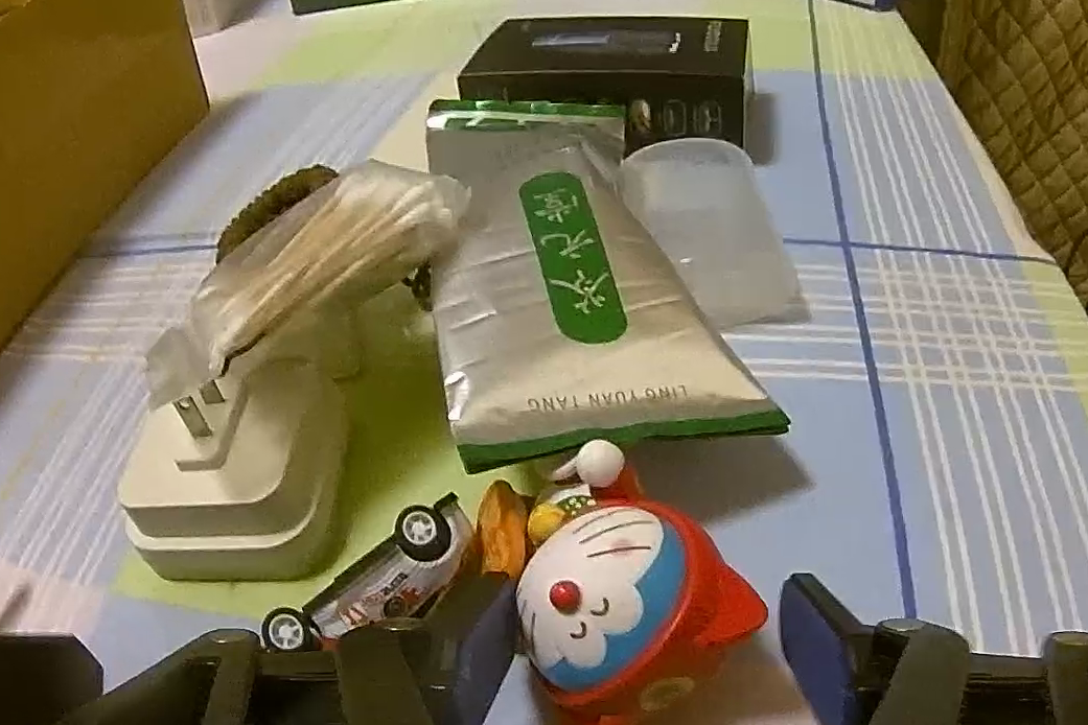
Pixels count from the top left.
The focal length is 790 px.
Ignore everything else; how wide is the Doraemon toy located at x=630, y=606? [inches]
roughly 1.5 in
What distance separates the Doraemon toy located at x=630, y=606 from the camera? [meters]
About 0.124 m from the camera.
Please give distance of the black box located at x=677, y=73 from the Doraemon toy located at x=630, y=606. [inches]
Best guess: 9.9 in.
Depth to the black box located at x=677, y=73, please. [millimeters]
Somewhere near 307 mm.
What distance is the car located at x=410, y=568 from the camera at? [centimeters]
Around 16.6 cm.
